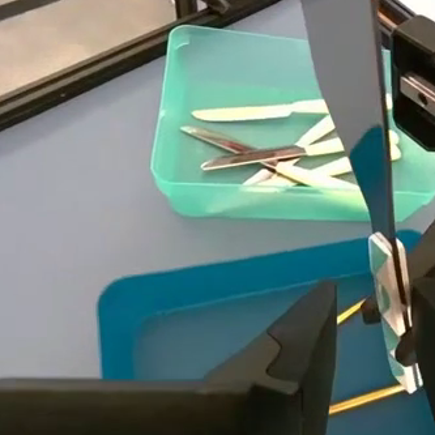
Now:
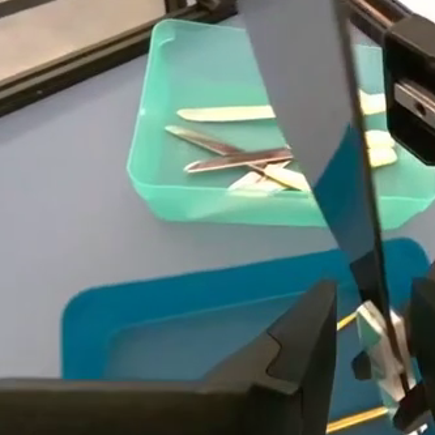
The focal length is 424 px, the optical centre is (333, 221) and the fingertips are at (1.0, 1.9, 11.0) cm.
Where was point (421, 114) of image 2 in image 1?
[423, 103]
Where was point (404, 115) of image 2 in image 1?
[408, 105]
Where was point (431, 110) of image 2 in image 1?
[432, 99]
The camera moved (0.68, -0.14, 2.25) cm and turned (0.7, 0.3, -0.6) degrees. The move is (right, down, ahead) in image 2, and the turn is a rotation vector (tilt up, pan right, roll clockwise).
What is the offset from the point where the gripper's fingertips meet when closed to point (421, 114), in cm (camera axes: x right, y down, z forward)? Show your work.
Same point in image 1: (423, 103)
Lens distortion: small
Without the rotation = (423, 103) rotated by (-0.7, -0.3, 0.6) degrees = (422, 110)
Parallax in y = 110 − 114 = -4 px, too small to triangulate
Depth ≈ 16.6 cm
Right of the camera = (x − centre x) × depth ÷ focal length = (421 − 333) × 16.6 ÷ 424 = 3.4 cm
Down from the camera = (y − centre y) × depth ÷ focal length = (114 − 221) × 16.6 ÷ 424 = -4.2 cm
From the fingertips = (right, down, depth) − fingertips = (3.4, -4.2, 16.6) − (1.0, 1.9, 11.0) = (2.4, -6.1, 5.6) cm
Would closing now pinch that exact spot? no
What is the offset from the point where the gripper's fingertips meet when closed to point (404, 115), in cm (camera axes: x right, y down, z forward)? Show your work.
Same point in image 1: (408, 105)
Lens distortion: small
Without the rotation = (408, 105) rotated by (-0.7, -0.3, 0.6) degrees = (407, 111)
Parallax in y = 111 − 115 = -4 px, too small to triangulate
Depth ≈ 17.7 cm
Right of the camera = (x − centre x) × depth ÷ focal length = (404 − 333) × 17.7 ÷ 424 = 3.0 cm
Down from the camera = (y − centre y) × depth ÷ focal length = (115 − 221) × 17.7 ÷ 424 = -4.4 cm
From the fingertips = (right, down, depth) − fingertips = (3.0, -4.4, 17.7) − (1.0, 1.9, 11.0) = (2.0, -6.3, 6.7) cm
Would closing now pinch that exact spot? no
